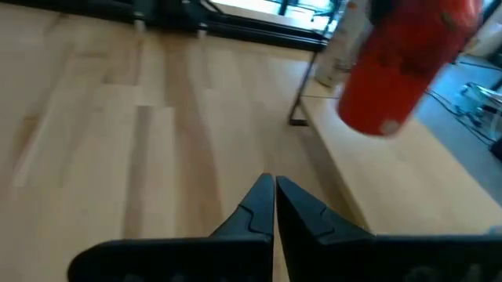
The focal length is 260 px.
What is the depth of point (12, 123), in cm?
25.1
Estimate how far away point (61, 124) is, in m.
0.266
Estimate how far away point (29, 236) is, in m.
0.190
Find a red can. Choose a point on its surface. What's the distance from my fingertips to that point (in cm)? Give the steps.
Where the fingertips would meet: at (281, 185), depth ≈ 10.9 cm
Red can: at (404, 58), depth ≈ 18.4 cm
Ahead = object depth - fingertip depth = 18.4 - 10.9 = 7.5 cm
Right of the fingertips ≈ 9.7 cm
Down from the fingertips ≈ -8.0 cm
Total distance = sqrt(ahead^2 + right^2 + down^2) = sqrt(7.5^2 + 9.7^2 + (-8.0)^2) = 14.6 cm
